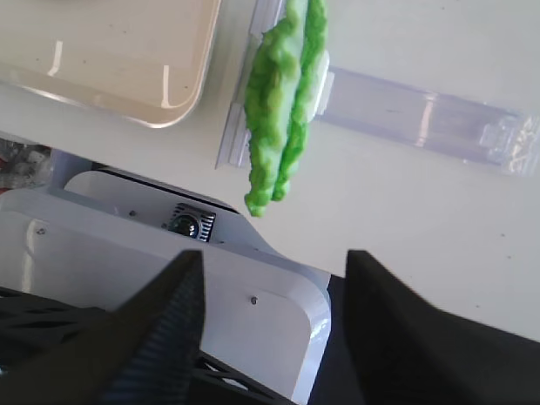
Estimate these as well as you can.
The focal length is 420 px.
what's the real distance the spot at pixel (324, 285) to the lettuce at (281, 99)
approx. 47.2 centimeters

Depth of the spot at pixel (469, 44) from the viewer?
approx. 25.2 centimeters

Quick one: how much further out is the spot at pixel (410, 104) than the lettuce at (281, 99)?
approx. 11.5 centimeters

depth from camera for the spot at pixel (50, 393)
approx. 5.7 centimeters

